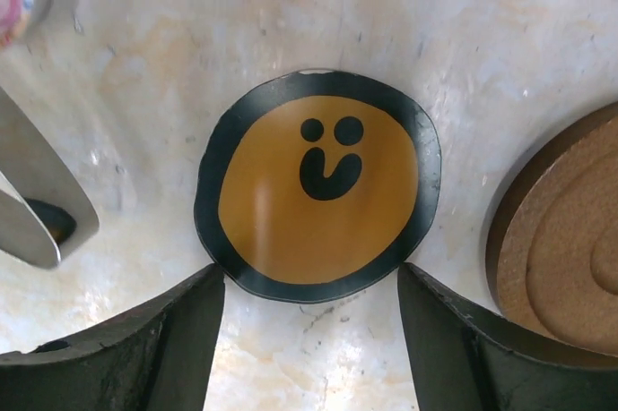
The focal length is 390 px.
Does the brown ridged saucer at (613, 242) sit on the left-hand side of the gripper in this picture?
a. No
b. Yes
a

